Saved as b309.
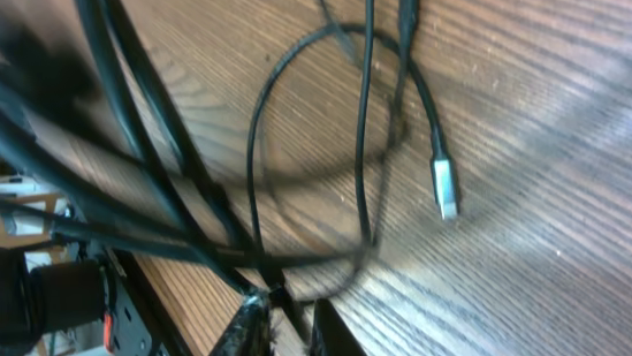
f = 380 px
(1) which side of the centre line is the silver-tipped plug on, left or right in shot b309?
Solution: right
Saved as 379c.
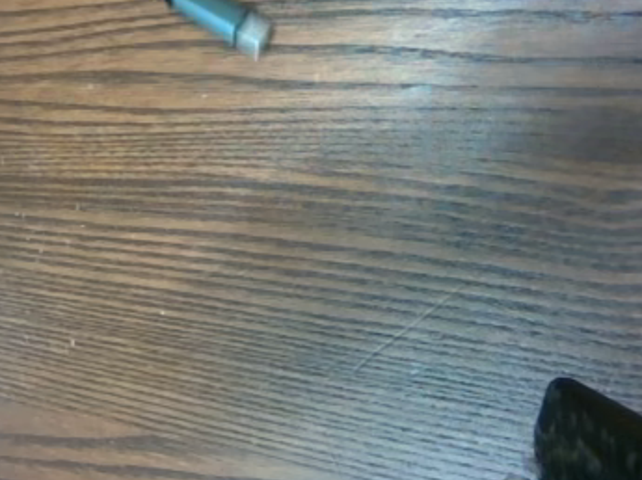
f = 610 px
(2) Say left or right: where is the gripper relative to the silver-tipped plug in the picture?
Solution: right
